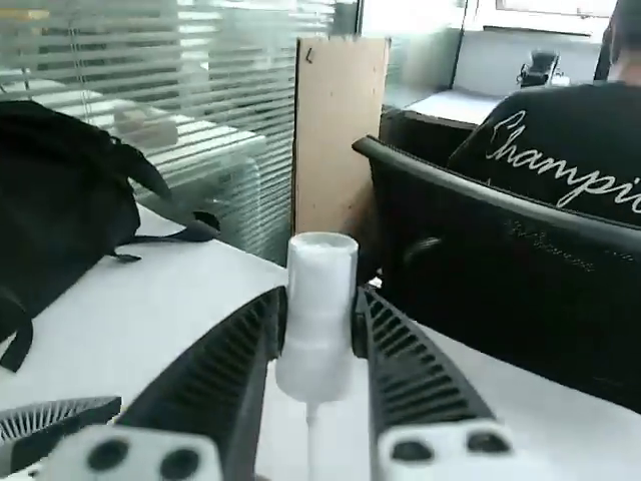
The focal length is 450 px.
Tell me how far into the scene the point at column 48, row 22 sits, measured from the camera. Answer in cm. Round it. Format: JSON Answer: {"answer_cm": 65}
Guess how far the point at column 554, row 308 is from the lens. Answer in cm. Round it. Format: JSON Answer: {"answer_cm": 50}
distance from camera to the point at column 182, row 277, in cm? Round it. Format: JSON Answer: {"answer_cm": 62}
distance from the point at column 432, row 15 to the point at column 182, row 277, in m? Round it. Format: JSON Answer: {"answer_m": 1.37}
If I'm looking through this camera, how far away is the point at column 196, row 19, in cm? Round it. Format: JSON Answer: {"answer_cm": 84}
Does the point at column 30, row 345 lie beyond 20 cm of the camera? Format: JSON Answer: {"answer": true}
